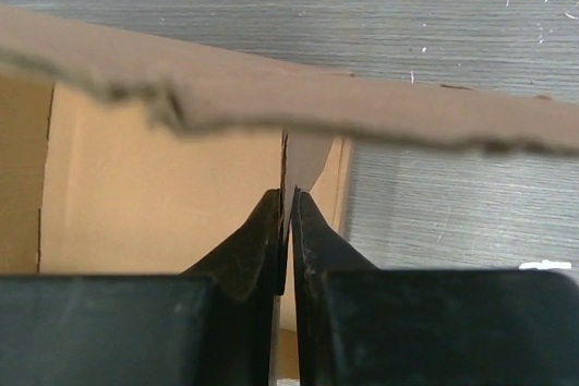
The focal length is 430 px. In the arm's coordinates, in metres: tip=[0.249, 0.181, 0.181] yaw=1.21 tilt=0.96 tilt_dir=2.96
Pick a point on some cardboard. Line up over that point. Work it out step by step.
Cardboard: at (84, 190)
Spot straight below the gripper: (342, 186)
Error right in the picture ≈ -0.209 m
Error up in the picture ≈ -0.005 m
Picture right, in the arm's axes = (cos(yaw), sin(yaw)) = (cos(1.21), sin(1.21)) = (0.353, 0.936)
Picture up, in the arm's axes = (-sin(yaw), cos(yaw)) = (-0.936, 0.353)
Move = error right × picture right + error up × picture up = -0.209 × (0.353, 0.936) + (-0.005) × (-0.936, 0.353) = (-0.069, -0.197) m
New position = tip + move = (0.249, 0.181) + (-0.069, -0.197) = (0.180, -0.016) m
Length of the move = √((-0.069)² + (-0.197)²) = 0.209 m
Lined up before moving (within 0.02 m)? 0.209 ≥ 0.02, so no
